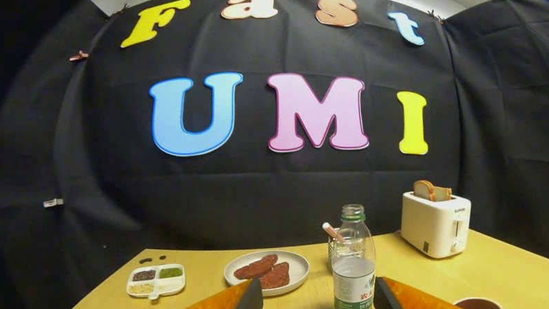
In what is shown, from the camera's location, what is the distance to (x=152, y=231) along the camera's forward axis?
0.654 metres

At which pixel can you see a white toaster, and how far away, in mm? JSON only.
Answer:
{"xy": [436, 222], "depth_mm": 407}

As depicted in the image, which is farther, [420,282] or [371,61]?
[371,61]

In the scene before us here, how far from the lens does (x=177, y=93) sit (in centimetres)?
68.9

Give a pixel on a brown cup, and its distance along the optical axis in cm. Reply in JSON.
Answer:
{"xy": [477, 305], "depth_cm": 11.8}

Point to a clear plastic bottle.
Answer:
(354, 271)

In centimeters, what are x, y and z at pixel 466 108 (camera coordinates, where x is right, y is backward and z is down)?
(92.1, -82.0, -32.3)

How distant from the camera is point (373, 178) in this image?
0.736 metres

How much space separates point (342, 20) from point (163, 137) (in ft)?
2.882

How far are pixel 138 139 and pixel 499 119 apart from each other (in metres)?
1.467

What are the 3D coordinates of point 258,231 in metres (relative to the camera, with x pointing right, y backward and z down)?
(-0.058, -0.677, 0.274)

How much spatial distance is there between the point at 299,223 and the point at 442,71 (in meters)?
1.079

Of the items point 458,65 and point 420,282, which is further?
point 458,65

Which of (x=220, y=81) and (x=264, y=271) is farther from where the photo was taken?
(x=220, y=81)

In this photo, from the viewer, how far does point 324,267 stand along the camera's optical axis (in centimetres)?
46.5

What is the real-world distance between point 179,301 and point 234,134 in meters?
0.540

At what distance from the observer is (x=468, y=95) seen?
0.810 m

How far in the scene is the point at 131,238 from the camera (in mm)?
641

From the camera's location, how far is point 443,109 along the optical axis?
2.705 ft

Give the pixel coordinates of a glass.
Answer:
(336,249)

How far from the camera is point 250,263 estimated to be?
0.511 m
